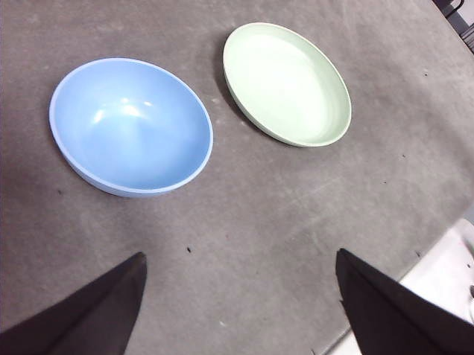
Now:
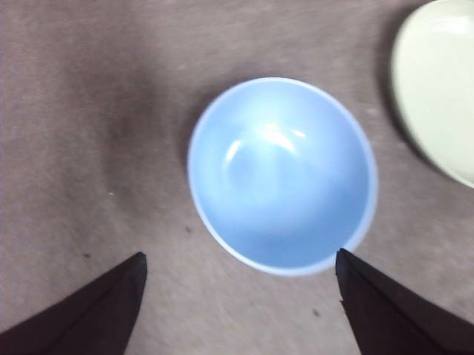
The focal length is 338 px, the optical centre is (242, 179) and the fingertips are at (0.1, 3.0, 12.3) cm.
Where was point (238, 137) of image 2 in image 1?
[99, 108]
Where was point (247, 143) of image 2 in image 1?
[108, 115]
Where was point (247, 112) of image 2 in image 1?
[104, 88]
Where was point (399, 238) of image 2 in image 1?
[250, 188]
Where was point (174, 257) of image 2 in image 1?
[48, 214]
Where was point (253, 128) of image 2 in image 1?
[111, 103]
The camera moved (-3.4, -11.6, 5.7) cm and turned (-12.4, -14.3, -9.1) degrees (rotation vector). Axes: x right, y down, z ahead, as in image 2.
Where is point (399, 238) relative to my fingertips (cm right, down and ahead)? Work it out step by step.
Same point in image 1: (250, 188)
Lens distortion: small
With the camera's turn undone = (250, 188) rotated by (12.4, 14.3, 9.1) degrees = (342, 121)
Disparity in y = 121 - 238 = -117 px
Pixels from centre = 121 - 179 = -58 px
Depth = (focal length * move down - pixels from centre * move ahead) / disparity = (338 * (-11.6) - (-58) * 5.7) / (-117) = (-3920.8 - (-330.6)) / (-117) = -3590.2 / (-117) = 30.7 cm
Right of the camera ≈ 14.1 cm
Down from the camera ≈ 5.4 cm
From the fingertips = (right, down, depth) - fingertips = (14.1, 5.4, 30.7) - (0.1, 3.0, 12.3) = (14.0, 2.4, 18.4) cm
Would closing now pinch that exact spot? no
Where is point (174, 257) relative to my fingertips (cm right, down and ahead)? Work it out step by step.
Same point in image 1: (48, 214)
Lens distortion: small
With the camera's turn undone = (48, 214) rotated by (12.4, 14.3, 9.1) degrees = (149, 119)
Disparity in y = 119 - 257 = -138 px
Pixels from centre = 119 - 179 = -60 px
Depth = (focal length * move down - pixels from centre * move ahead) / disparity = (338 * (-11.6) - (-60) * 5.7) / (-138) = (-3920.8 - (-342)) / (-138) = -3578.8 / (-138) = 25.9 cm
Right of the camera = (x - centre x) * depth / focal length = (174 - 242) * 25.9 / 338 = -5.2 cm
Down from the camera = (y - centre y) * depth / focal length = (257 - 179) * 25.9 / 338 = 6.0 cm
From the fingertips = (right, down, depth) - fingertips = (-5.2, 6.0, 25.9) - (0.1, 3.0, 12.3) = (-5.3, 3.0, 13.6) cm
Would closing now pinch that exact spot? no
